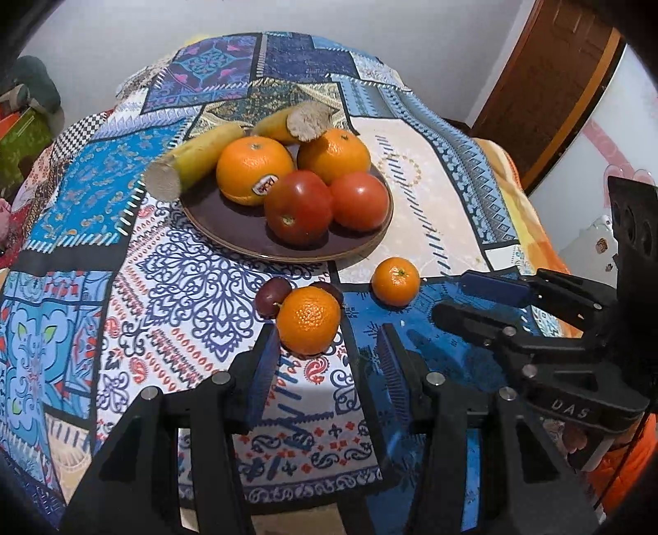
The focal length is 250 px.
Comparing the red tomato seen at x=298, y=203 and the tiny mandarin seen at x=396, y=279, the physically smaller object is the tiny mandarin.
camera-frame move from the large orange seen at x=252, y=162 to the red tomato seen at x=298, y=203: 3.6 cm to the right, 3.6 cm down and 1.2 cm back
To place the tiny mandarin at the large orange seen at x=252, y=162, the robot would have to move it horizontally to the left in the image.
